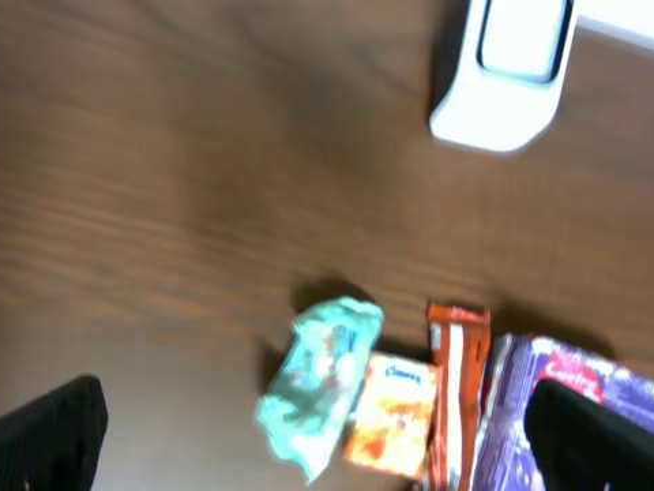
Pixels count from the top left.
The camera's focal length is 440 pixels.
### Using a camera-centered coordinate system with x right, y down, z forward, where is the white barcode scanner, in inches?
[5.4, -4.3, 12.8]

